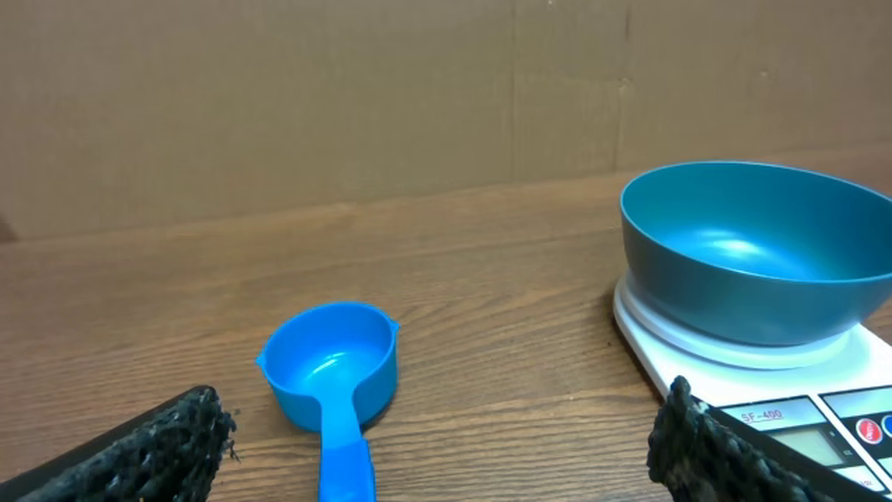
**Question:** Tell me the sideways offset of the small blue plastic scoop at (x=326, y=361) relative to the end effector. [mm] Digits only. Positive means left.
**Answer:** +88

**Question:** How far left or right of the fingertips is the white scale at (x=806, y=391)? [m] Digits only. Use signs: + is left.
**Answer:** -0.212

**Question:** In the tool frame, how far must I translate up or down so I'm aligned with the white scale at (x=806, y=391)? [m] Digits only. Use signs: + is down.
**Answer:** +0.117

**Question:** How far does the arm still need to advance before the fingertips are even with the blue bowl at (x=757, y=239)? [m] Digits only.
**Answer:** 0.252

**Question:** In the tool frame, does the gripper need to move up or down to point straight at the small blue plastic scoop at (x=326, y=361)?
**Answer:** down

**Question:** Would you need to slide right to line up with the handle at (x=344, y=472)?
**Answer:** no

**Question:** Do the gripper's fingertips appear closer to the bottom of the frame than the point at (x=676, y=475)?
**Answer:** no

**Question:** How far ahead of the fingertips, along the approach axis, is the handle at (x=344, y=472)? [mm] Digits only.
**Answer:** 75

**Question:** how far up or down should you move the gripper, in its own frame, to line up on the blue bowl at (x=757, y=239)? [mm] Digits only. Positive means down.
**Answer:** +74

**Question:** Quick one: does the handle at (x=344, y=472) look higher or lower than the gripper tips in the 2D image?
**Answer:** lower

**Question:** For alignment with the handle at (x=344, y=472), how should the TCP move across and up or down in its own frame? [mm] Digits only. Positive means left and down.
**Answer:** +48, +115

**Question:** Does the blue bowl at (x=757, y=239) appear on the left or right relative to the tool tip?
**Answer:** right

